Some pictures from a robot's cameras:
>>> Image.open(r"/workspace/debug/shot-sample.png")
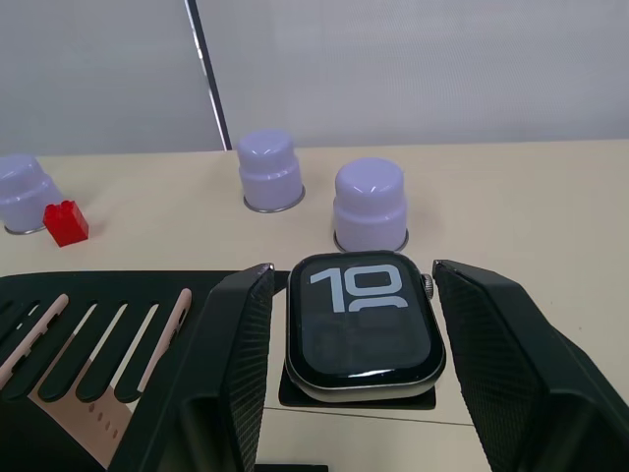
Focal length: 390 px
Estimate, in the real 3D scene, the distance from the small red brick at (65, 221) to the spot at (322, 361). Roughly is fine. Roughly 44 centimeters
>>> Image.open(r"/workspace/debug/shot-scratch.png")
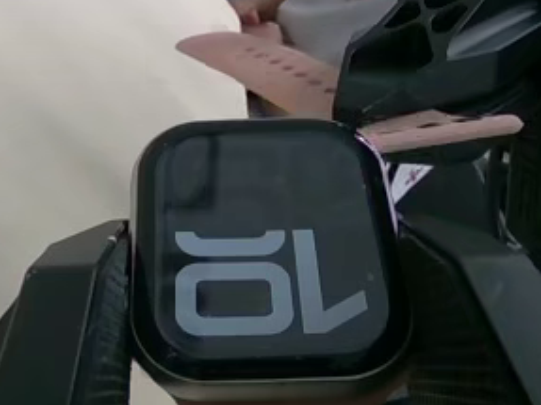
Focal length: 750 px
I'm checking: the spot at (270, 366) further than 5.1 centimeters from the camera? Yes
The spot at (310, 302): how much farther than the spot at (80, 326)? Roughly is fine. Roughly 2 centimeters
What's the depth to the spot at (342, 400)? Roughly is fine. Roughly 9 centimeters
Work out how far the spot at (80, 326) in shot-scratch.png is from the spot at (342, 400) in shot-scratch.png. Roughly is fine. Roughly 3 centimeters
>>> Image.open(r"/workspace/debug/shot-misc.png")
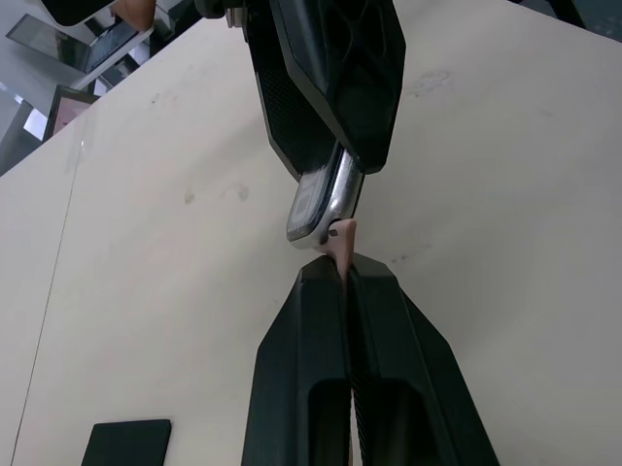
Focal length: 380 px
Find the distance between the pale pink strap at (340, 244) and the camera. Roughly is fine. Roughly 9 centimeters
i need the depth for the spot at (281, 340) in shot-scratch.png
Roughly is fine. Roughly 9 centimeters
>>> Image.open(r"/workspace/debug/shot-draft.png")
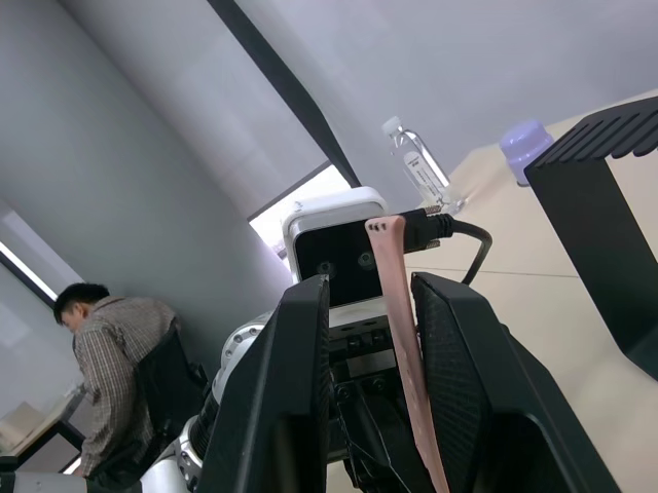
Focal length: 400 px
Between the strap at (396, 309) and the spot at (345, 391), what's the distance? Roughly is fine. Roughly 8 centimeters
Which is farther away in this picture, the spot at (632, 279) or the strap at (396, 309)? The spot at (632, 279)
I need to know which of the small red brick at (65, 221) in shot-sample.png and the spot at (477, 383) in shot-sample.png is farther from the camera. The small red brick at (65, 221) in shot-sample.png
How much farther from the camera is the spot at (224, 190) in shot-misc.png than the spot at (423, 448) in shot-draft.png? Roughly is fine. 18 centimeters
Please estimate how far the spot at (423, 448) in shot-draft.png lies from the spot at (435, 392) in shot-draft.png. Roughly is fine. Roughly 2 centimeters
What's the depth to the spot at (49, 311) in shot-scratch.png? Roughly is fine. Roughly 7 centimeters
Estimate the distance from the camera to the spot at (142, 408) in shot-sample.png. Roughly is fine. Roughly 6 centimeters
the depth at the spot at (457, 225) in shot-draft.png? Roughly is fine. Roughly 19 centimeters
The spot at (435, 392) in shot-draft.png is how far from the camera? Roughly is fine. Roughly 8 centimeters
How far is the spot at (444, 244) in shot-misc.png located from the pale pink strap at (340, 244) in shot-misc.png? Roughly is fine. Roughly 9 centimeters
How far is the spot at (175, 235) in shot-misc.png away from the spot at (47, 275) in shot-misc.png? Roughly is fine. Roughly 16 centimeters
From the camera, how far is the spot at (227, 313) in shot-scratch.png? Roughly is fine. Roughly 9 centimeters
